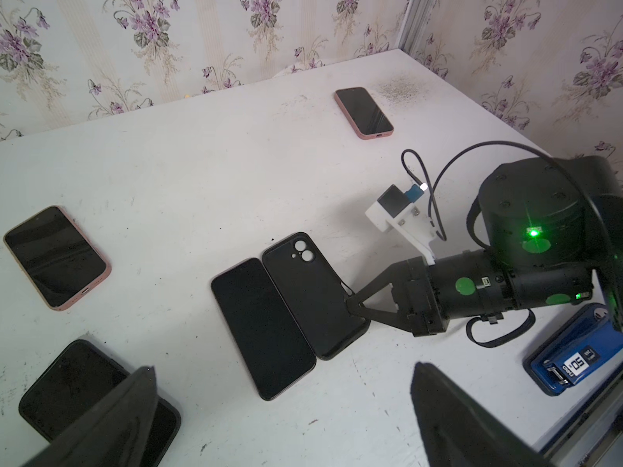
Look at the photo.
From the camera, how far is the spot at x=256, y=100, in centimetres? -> 55.4cm.
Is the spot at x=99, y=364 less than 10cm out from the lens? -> No.
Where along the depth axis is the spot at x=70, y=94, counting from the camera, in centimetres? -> 44.3cm.
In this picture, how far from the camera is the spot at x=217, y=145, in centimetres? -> 46.9cm.
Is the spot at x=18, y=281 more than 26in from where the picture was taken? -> No.
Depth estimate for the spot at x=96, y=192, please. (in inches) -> 15.0in.
